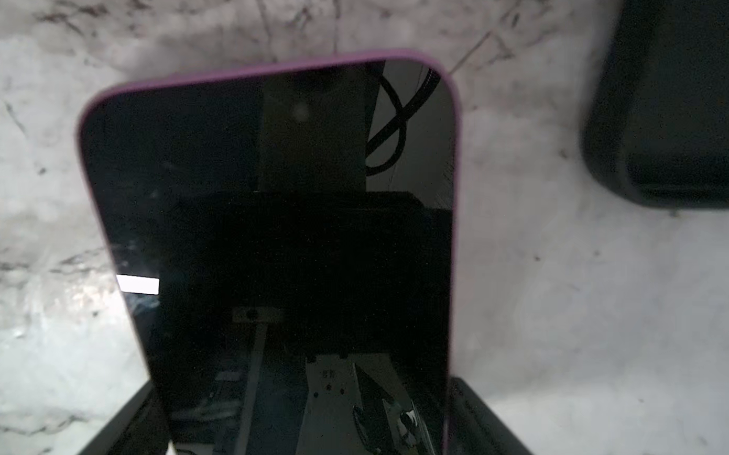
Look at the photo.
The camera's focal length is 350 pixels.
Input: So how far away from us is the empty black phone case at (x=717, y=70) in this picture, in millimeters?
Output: 77 mm
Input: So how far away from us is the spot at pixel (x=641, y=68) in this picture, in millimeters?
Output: 69 mm
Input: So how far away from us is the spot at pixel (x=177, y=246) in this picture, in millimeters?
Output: 73 mm
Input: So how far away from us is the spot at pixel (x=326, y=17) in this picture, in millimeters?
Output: 65 mm
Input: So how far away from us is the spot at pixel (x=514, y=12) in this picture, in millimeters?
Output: 71 mm
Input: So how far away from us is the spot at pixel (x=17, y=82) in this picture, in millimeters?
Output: 59 mm
